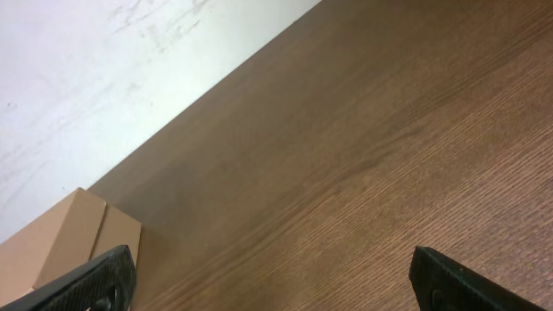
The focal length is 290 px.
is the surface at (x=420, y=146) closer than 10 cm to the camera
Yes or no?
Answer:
no
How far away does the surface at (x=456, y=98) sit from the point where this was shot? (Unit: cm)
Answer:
roughly 27.4 cm
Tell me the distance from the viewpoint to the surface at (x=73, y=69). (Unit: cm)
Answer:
roughly 50.3 cm
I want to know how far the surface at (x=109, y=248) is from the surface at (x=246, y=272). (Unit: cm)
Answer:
roughly 18.5 cm
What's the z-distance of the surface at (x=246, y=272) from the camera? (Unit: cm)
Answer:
roughly 27.5 cm
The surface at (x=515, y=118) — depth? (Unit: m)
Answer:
roughly 0.232 m
